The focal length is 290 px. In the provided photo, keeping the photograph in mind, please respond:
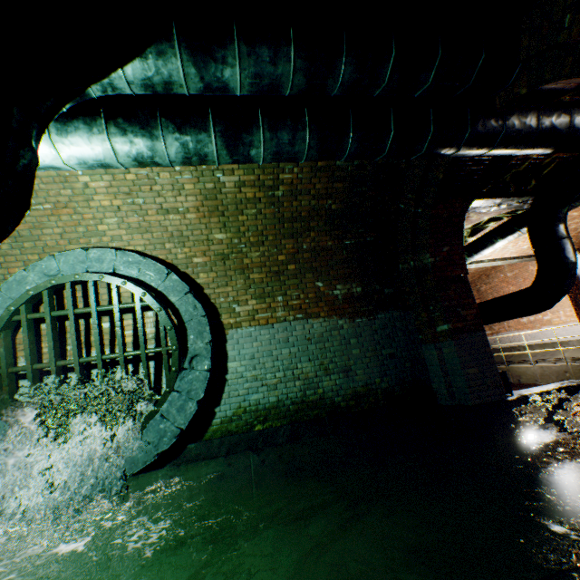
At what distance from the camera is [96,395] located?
4441 mm

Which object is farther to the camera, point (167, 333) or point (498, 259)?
point (498, 259)

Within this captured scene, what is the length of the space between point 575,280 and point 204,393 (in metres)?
15.7

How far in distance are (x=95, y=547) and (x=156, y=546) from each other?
66 centimetres

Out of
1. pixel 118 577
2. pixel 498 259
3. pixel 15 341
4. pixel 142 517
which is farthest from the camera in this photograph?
pixel 498 259

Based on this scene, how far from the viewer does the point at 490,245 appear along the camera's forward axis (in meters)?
9.33

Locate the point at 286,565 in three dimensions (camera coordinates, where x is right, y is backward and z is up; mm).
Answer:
(-26, -2418, -2301)

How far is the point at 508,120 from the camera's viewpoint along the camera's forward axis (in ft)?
11.7

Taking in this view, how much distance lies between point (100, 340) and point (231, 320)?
1.94 metres

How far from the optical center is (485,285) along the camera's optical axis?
52.3 feet

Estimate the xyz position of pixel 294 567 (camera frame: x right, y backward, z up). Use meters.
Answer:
(0.03, -2.38, -2.28)

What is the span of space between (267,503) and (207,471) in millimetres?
1153

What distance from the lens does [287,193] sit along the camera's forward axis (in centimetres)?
490

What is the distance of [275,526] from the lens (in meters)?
3.05

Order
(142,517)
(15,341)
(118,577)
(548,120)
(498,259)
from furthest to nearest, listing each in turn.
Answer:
1. (498,259)
2. (15,341)
3. (548,120)
4. (142,517)
5. (118,577)

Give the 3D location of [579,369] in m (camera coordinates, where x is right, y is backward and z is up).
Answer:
(9.79, -9.80, -2.68)

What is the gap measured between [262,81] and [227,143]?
0.67m

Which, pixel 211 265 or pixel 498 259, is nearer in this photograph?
pixel 211 265

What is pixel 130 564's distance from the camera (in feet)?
9.20

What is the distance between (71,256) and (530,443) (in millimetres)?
7039

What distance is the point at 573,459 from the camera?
3498 mm

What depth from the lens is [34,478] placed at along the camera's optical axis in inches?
151

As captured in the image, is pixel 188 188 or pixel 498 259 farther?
pixel 498 259
